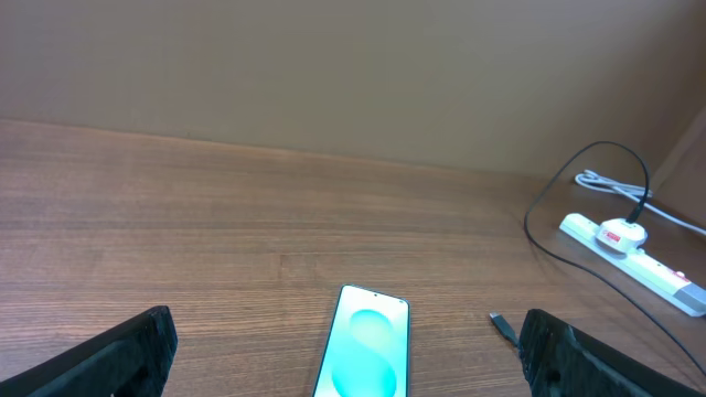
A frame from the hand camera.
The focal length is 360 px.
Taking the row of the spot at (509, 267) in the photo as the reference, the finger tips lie below it.
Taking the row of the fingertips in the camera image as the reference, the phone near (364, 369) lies below it.
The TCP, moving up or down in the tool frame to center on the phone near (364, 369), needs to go 16.8cm down.
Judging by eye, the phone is 27.6cm from the camera.
